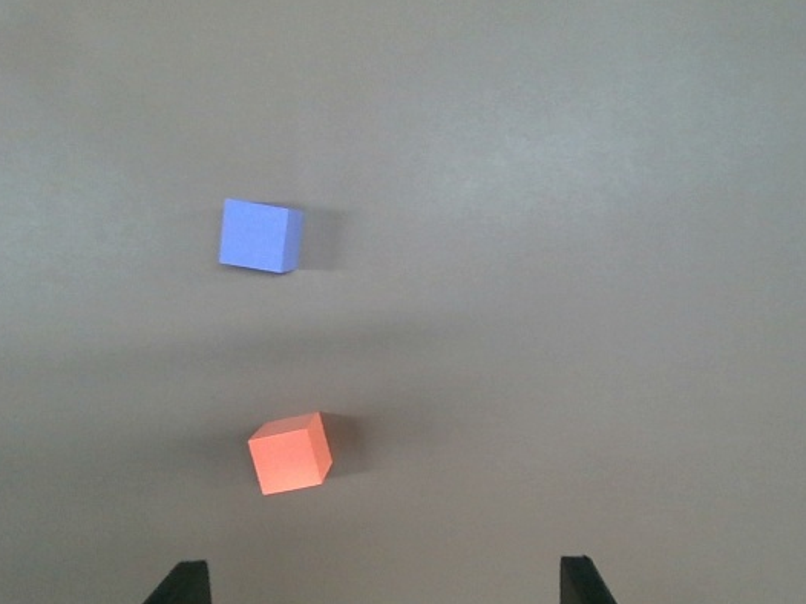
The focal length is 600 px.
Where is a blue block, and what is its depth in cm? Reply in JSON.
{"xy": [259, 233], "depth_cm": 55.8}
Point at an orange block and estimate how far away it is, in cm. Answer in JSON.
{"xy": [290, 448], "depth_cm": 59.9}
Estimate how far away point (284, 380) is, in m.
0.657
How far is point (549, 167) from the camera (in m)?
0.600
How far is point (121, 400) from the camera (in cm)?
66.9
